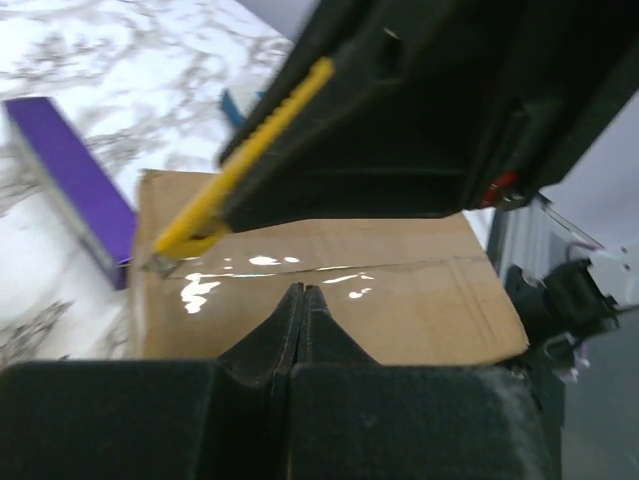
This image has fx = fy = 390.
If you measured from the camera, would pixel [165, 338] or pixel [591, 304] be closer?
Pixel [165, 338]
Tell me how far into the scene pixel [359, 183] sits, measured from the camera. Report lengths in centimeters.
~13 cm
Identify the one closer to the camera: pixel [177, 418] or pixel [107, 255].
Pixel [177, 418]
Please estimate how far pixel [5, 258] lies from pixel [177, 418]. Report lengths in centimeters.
~39 cm
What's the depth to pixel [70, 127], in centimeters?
~36 cm
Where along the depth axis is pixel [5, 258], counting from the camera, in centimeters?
~32 cm
